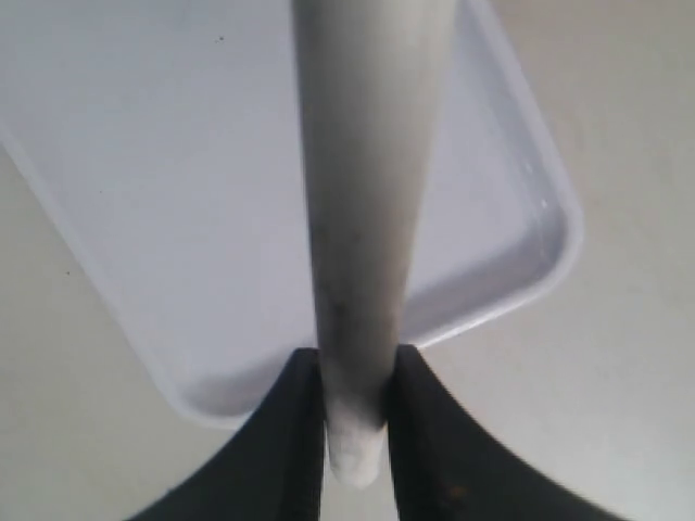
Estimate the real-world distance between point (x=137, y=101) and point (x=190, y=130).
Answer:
2.4 cm
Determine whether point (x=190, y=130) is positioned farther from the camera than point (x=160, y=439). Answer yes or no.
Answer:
no
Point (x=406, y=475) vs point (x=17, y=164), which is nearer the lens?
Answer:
point (x=406, y=475)
